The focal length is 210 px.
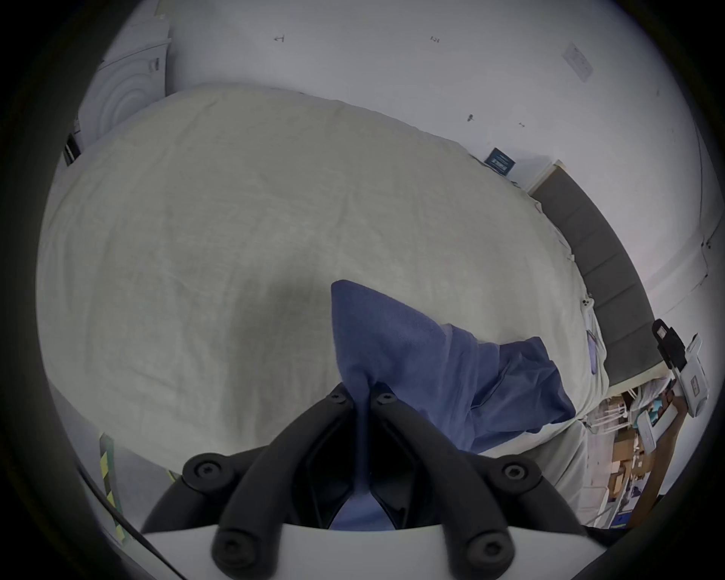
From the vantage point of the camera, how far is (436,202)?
417 mm

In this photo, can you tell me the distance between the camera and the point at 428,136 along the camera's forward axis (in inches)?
28.67

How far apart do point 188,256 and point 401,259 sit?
0.281m

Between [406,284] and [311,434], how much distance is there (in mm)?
242

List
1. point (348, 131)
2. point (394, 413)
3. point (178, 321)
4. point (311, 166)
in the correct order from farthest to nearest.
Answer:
point (348, 131) > point (311, 166) > point (178, 321) > point (394, 413)

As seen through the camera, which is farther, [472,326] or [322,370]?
[472,326]

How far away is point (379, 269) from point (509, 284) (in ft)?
1.023

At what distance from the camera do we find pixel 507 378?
0.224m

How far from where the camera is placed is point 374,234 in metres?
0.307

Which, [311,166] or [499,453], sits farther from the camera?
[311,166]

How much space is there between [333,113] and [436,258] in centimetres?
60.1

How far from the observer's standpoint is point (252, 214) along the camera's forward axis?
9.86 inches

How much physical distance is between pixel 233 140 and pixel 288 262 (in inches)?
13.02

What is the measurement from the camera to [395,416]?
0.241ft

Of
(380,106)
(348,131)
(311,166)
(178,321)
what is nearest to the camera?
(178,321)

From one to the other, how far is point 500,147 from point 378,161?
0.963 m

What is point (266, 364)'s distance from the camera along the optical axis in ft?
0.599

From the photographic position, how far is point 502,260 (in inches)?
16.36

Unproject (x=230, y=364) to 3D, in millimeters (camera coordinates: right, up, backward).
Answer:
(-125, -69, -170)

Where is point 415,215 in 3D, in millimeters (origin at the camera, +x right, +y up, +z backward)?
(96, 138, -366)

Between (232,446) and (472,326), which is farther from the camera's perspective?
(472,326)

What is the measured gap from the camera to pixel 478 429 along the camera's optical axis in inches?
8.00

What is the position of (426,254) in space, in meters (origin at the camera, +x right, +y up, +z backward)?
(0.101, 0.057, -0.327)
